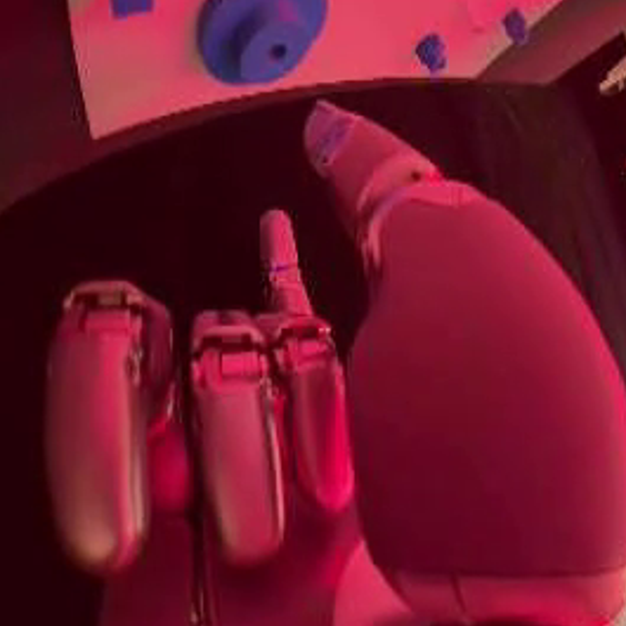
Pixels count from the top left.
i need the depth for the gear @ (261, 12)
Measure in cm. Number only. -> 11.0
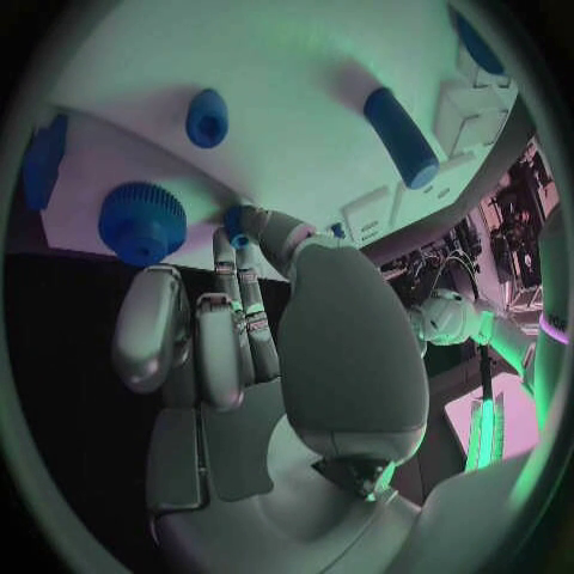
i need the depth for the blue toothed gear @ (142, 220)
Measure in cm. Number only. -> 6.9
